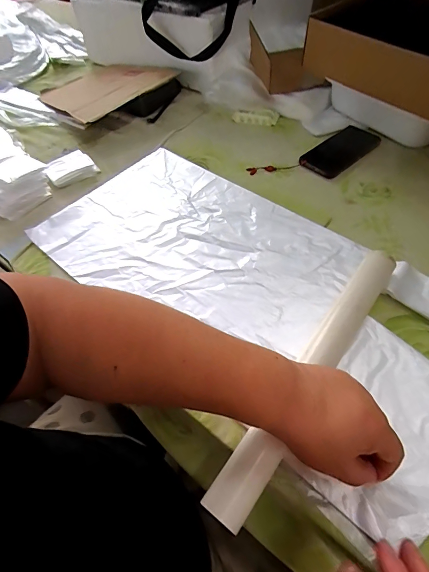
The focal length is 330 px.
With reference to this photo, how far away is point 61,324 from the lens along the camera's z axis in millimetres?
229

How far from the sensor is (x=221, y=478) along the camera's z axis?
0.301 metres

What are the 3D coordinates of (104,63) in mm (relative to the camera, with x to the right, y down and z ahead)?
(-346, -698, 1033)

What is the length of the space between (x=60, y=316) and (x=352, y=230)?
0.448 m

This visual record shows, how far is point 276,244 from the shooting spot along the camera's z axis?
0.503 metres

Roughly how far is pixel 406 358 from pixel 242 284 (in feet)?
0.721

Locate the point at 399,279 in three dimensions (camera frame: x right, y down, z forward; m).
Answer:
(0.248, -0.009, 0.442)

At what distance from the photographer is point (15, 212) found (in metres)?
0.572

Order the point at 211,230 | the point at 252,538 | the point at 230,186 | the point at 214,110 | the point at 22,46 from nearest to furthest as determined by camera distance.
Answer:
the point at 252,538, the point at 211,230, the point at 230,186, the point at 214,110, the point at 22,46

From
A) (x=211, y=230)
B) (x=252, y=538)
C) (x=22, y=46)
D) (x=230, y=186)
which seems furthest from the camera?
(x=22, y=46)

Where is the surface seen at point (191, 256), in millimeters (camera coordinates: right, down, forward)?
(-35, -44, 502)

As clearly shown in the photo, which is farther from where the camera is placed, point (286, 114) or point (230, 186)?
point (286, 114)

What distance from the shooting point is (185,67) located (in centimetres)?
73.0

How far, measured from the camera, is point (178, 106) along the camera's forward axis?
30.11 inches

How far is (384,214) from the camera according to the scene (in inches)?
20.74

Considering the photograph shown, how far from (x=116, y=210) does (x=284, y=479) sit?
1.545ft

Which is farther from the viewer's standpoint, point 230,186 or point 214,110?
point 214,110

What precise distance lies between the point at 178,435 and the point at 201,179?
43.0 centimetres

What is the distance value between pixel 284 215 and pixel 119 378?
0.386m

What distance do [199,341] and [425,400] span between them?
26.8 cm

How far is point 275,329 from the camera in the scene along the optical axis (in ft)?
1.370

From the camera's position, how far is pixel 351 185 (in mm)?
575

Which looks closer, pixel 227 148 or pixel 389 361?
pixel 389 361
